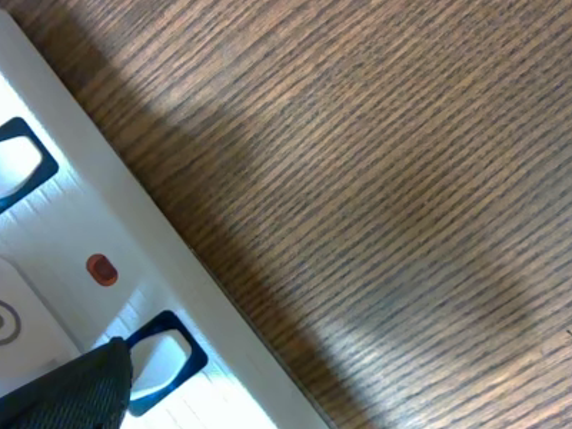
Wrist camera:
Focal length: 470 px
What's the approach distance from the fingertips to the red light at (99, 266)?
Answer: approximately 1.5 cm
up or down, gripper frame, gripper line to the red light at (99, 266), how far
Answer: up 1.5 cm
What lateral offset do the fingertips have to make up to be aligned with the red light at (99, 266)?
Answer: left 5.7 cm
